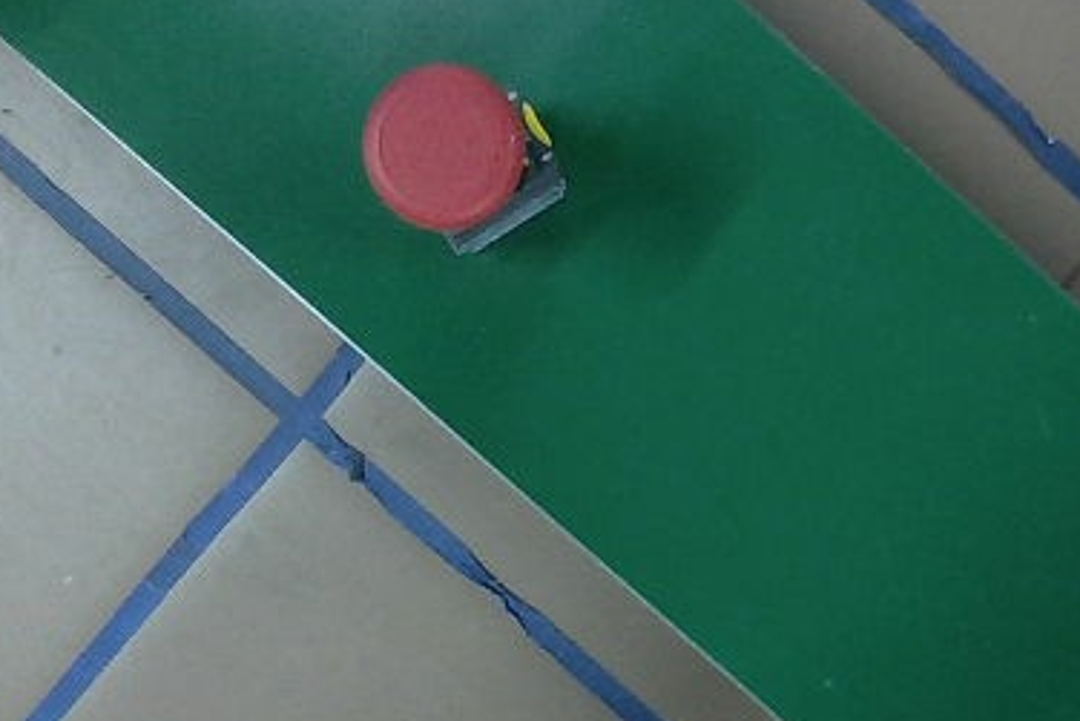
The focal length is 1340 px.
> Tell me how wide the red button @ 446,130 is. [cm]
Best guess: 3.9 cm.
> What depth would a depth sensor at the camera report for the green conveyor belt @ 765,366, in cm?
Its depth is about 39.1 cm.
